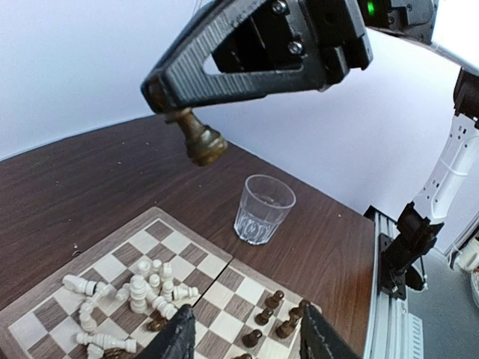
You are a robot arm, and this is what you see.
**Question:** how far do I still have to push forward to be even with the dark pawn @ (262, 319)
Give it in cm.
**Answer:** The dark pawn @ (262, 319) is 11.3 cm ahead.

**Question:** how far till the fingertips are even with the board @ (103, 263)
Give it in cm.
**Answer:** Something like 13.2 cm.

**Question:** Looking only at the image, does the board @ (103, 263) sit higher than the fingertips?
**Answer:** Yes.

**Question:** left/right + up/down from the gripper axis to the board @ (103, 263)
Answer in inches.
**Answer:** It's 6.8 in left and 4.0 in down in the gripper's frame.

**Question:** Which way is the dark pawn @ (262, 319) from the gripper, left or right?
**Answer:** Hmm, right.

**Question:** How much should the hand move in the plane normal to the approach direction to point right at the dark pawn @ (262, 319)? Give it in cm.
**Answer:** Move 1.6 cm right and 15.9 cm down.

